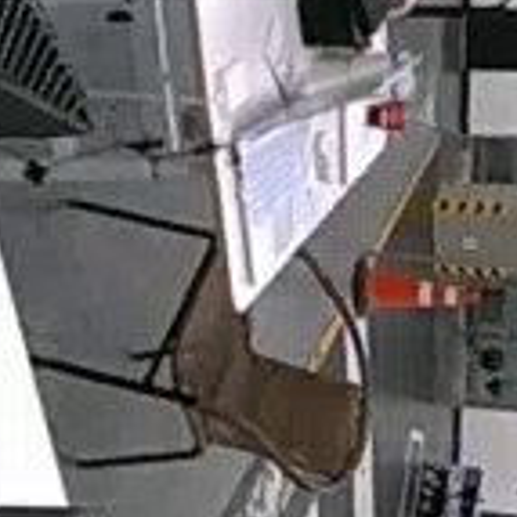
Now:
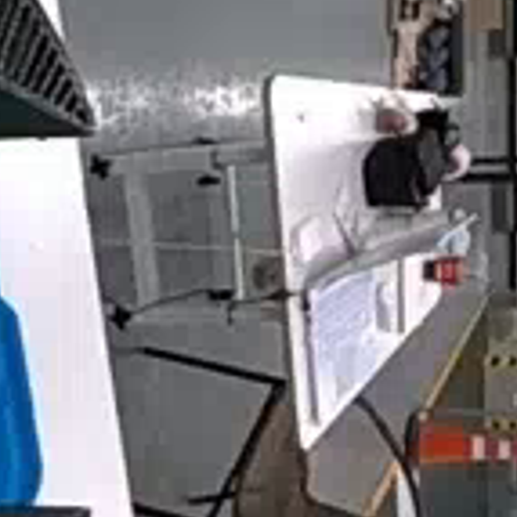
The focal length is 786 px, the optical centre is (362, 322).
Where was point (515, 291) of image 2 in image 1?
[465, 132]
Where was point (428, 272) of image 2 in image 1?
[372, 119]
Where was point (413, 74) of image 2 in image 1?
out of view
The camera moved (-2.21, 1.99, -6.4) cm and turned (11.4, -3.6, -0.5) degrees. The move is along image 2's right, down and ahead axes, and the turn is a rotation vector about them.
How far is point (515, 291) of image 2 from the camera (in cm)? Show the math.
Same point in image 1: (465, 132)
Lens distortion: small
With the camera's turn undone = (465, 132) rotated by (-11.4, 3.6, 0.5) degrees = (513, 292)
Disparity in x = 513 - 515 = -2 px, too small to triangulate
Depth ~ 978.4 cm
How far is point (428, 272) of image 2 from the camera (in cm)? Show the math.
Same point in image 1: (372, 119)
Lens distortion: small
With the camera's turn undone = (372, 119) rotated by (-11.4, 3.6, 0.5) degrees = (422, 280)
Disparity in y = 280 - 272 = 8 px, too small to triangulate
Depth ~ 215.7 cm
